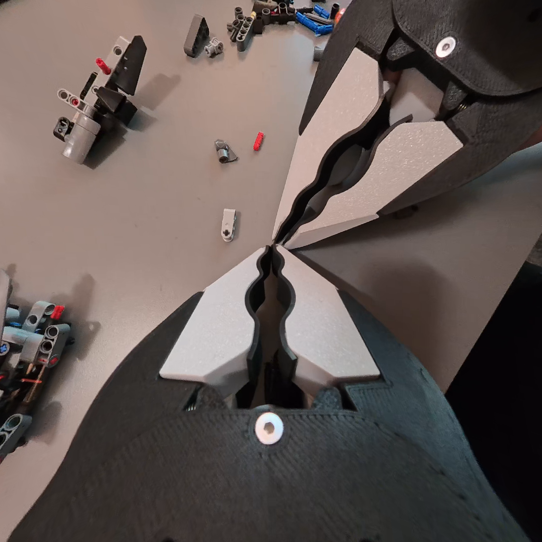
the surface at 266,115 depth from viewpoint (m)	0.190
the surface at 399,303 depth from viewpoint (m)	0.156
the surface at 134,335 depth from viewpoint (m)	0.146
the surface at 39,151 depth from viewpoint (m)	0.175
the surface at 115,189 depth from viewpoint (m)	0.169
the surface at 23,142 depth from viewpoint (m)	0.176
